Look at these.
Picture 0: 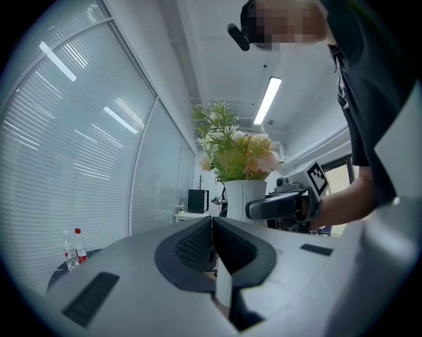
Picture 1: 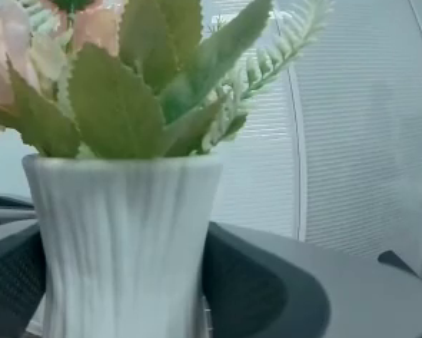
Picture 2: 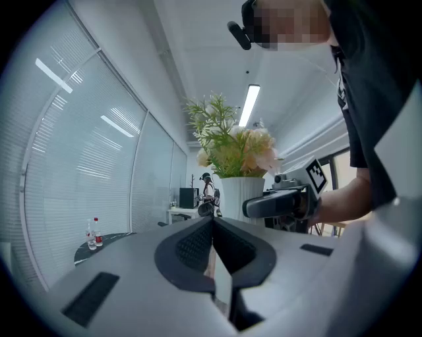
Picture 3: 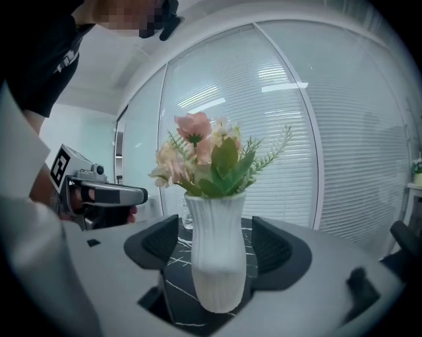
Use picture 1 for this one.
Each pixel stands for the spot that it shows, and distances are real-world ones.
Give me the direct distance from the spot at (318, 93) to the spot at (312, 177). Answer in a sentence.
The spot at (312, 177) lies at a distance from the spot at (318, 93) of about 0.37 metres.
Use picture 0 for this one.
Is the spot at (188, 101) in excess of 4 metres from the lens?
No
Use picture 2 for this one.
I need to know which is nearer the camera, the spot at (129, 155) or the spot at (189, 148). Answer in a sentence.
Between the spot at (129, 155) and the spot at (189, 148), the lens is nearest to the spot at (129, 155).
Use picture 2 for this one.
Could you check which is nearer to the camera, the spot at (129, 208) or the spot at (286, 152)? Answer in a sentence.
The spot at (129, 208) and the spot at (286, 152) differ in depth, and the closer of them is the spot at (129, 208).
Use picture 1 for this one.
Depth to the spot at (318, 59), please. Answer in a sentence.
In camera coordinates, the spot at (318, 59) has a depth of 0.99 metres.
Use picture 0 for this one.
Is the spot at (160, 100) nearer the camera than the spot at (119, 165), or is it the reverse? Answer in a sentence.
Of the two, the spot at (160, 100) and the spot at (119, 165), the one nearest the camera is the spot at (119, 165).
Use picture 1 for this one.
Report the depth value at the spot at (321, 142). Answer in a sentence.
The camera depth at the spot at (321, 142) is 1.04 metres.
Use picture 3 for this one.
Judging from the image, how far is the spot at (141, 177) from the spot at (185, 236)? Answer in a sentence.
The Euclidean distance from the spot at (141, 177) to the spot at (185, 236) measures 0.97 metres.
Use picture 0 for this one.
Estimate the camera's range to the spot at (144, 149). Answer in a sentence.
The depth of the spot at (144, 149) is 0.98 metres.
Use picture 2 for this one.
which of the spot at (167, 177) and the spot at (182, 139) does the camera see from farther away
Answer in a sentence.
Between the spot at (167, 177) and the spot at (182, 139), the object deeper in the scene is the spot at (182, 139).
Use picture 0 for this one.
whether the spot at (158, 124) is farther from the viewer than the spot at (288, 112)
No
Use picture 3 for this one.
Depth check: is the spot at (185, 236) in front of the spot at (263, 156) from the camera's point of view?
Yes
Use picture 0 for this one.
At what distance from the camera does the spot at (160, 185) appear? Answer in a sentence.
The depth of the spot at (160, 185) is 1.30 metres.
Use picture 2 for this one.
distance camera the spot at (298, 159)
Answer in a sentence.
The camera sees the spot at (298, 159) at a depth of 2.13 metres.
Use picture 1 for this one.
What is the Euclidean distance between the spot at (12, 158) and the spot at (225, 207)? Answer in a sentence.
Taking depth into account, the spot at (12, 158) and the spot at (225, 207) are 1.15 metres apart.
